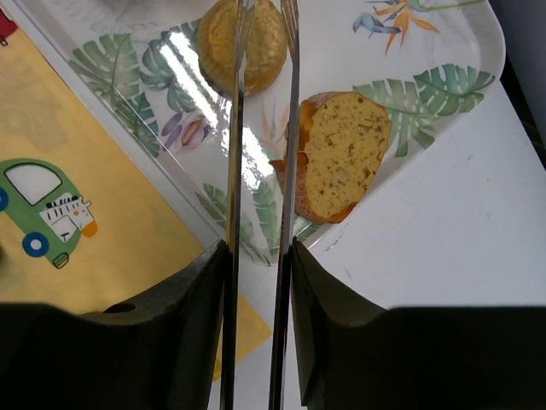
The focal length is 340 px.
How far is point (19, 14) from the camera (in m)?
0.23
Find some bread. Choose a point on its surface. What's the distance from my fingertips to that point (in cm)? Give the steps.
Where the fingertips would meet: pixel (259, 247), depth ~ 14.9 cm
Bread: pixel (344, 127), depth ~ 26.2 cm
Ahead = object depth - fingertip depth = 26.2 - 14.9 = 11.3 cm
Right of the fingertips ~ 6.2 cm
Down from the fingertips ~ -8.1 cm
Total distance = sqrt(ahead**2 + right**2 + down**2) = sqrt(11.3**2 + 6.2**2 + (-8.1)**2) = 15.2 cm
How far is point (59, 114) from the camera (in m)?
0.24
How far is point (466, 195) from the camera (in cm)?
33.0
